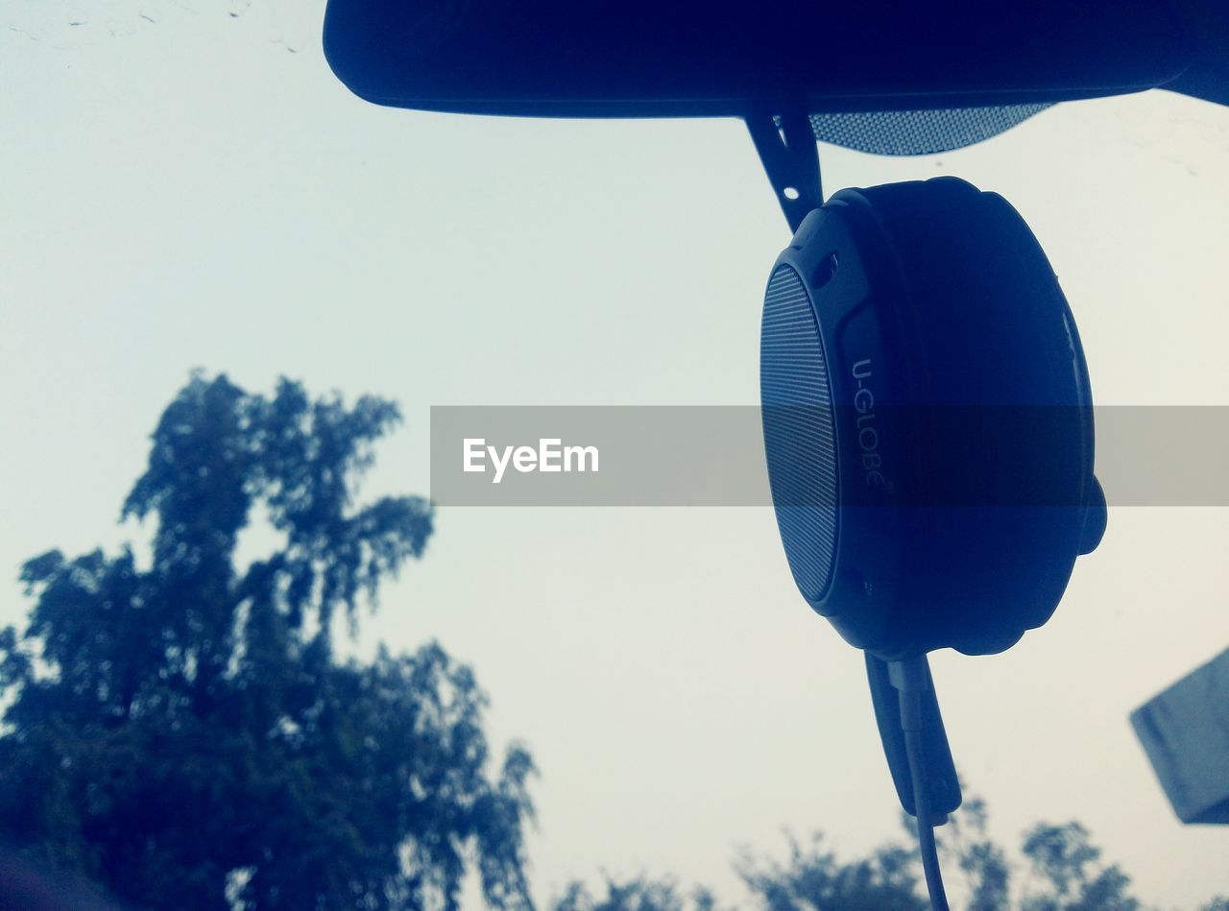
[request] From end to end, how long is the round bluetooth speaker in m? Roughly is fine. Leave out the unit.
[reply] 0.08
[request] How long does the speaker grille measure from end to end in m? Roughly is fine. Leave out the unit.
[reply] 0.06
[request] depth of the round bluetooth speaker
Answer in m. Roughly is fine. Leave out the unit.
[reply] 0.21
[request] Based on this photo, what's the distance between the black cable near x=925, y=823 and the speaker grille near x=799, y=430 in m? Roughly is fine. Leave out the unit.
[reply] 0.08
